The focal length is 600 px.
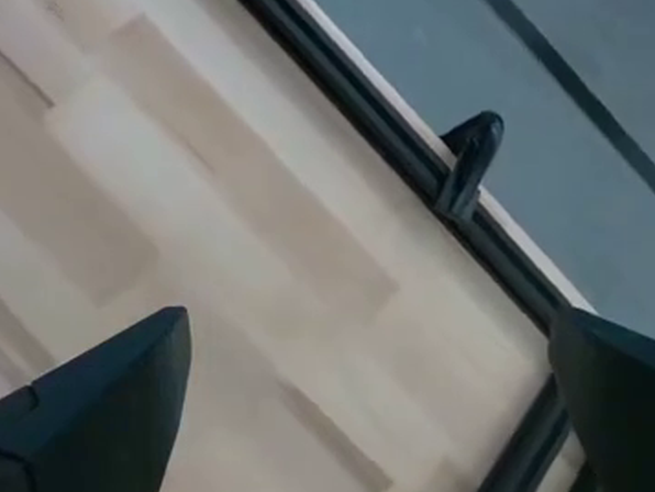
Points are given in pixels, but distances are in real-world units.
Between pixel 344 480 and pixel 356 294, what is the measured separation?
4.10 inches

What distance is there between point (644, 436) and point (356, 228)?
289 mm

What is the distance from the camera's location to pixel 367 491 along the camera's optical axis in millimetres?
338

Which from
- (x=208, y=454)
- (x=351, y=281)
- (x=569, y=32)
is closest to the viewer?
(x=208, y=454)

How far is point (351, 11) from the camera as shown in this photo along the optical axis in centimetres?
141.5

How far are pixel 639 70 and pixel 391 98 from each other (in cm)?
171.1

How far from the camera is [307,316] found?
1.132ft

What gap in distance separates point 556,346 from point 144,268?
252 mm

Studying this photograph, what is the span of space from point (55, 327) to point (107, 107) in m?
0.12

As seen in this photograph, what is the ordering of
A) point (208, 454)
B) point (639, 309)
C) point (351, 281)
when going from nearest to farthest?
1. point (208, 454)
2. point (351, 281)
3. point (639, 309)

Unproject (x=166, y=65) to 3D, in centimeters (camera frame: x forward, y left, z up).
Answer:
(34.2, 9.3, 10.5)

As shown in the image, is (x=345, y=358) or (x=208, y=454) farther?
(x=345, y=358)

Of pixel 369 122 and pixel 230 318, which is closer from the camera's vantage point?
pixel 230 318

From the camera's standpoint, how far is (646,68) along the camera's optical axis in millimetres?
1791

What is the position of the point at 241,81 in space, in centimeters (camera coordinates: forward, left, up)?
(35.7, 5.2, 9.9)

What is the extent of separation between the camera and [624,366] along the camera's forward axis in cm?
8.6

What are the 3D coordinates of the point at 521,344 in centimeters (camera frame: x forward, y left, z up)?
(39.5, -12.9, -6.5)

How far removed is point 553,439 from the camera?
369mm

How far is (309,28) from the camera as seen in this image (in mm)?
362

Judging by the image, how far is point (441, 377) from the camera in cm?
36.9

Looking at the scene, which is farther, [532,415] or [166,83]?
[532,415]

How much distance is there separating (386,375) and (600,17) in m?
1.78

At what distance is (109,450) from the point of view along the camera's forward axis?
2.90 inches
